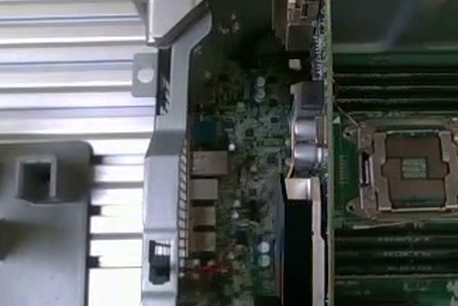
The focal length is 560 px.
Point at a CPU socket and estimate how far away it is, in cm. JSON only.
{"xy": [413, 160], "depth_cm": 41.3}
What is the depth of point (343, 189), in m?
0.41
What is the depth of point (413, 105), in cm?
42.3
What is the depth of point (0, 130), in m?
0.45
